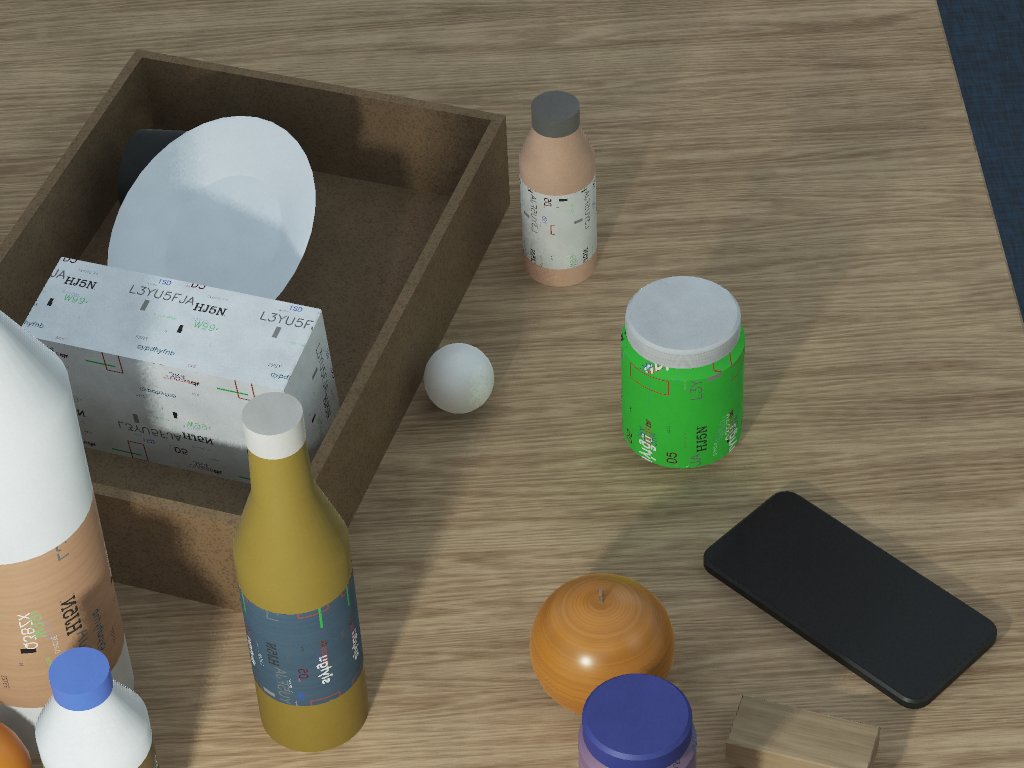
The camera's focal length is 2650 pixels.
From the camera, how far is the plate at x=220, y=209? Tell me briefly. 166 centimetres or so.
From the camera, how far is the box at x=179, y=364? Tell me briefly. 151 centimetres or so.
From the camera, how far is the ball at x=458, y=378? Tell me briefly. 159 centimetres or so.
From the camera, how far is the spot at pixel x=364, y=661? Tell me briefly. 148 centimetres or so.
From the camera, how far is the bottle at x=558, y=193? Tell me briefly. 164 centimetres or so.
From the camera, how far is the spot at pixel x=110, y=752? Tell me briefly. 131 centimetres or so.
